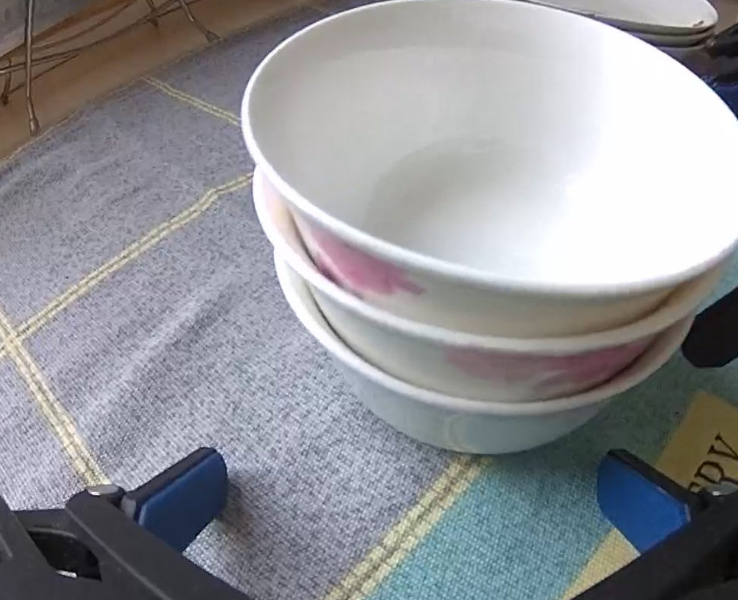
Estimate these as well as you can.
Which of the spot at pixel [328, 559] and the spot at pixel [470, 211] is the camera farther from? the spot at pixel [470, 211]
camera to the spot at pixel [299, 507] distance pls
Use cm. 14.4 centimetres
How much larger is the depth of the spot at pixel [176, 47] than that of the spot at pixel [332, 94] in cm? 22.6 centimetres
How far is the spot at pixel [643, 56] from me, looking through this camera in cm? 13.0 centimetres
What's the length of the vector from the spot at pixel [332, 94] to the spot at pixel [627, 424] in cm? 12.5 centimetres
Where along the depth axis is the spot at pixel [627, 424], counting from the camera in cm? 15.2 centimetres
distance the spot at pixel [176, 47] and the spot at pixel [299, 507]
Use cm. 35.0 centimetres
